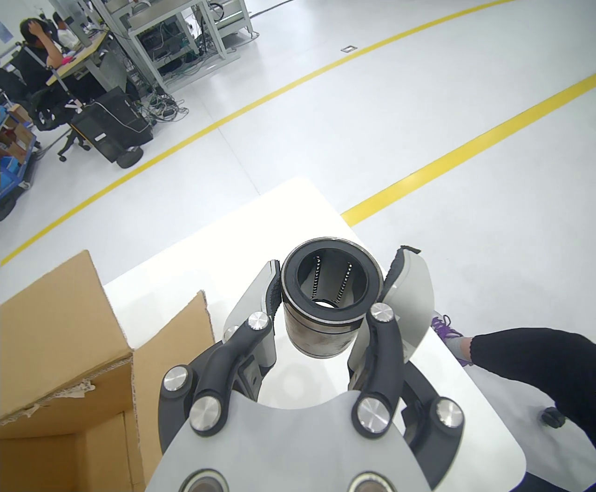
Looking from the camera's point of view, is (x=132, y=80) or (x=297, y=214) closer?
(x=297, y=214)

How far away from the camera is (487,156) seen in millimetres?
1155

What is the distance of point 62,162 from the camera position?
2.469 meters

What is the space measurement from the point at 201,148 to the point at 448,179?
1.746 metres

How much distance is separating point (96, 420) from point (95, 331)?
21.8 cm

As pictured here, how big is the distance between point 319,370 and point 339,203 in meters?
1.023

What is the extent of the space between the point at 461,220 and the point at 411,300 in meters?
1.203

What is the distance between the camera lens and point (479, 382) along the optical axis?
0.696m

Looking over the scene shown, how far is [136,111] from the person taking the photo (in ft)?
6.484

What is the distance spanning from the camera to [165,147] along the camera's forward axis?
198.7 centimetres

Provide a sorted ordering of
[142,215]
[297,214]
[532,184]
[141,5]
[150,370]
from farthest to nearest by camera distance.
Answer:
[141,5], [142,215], [532,184], [297,214], [150,370]

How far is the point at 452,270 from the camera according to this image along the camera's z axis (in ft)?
3.085

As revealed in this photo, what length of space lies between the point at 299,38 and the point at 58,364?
330.8 centimetres

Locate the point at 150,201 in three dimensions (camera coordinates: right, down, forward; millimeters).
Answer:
(-1066, -302, 1661)

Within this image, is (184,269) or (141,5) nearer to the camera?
(184,269)

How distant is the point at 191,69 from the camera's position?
2831 mm

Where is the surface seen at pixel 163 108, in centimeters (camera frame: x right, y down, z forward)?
(-138.9, -141.5, 232.7)

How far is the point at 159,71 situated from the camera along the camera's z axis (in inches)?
113.35

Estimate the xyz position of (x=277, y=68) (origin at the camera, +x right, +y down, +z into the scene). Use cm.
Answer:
(-17.7, -174.1, 221.1)

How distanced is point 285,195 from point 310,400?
0.371 meters

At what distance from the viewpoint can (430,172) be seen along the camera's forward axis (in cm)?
120.0

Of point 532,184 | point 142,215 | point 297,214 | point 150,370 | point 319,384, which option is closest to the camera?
point 150,370

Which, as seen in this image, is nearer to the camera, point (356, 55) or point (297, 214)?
point (297, 214)
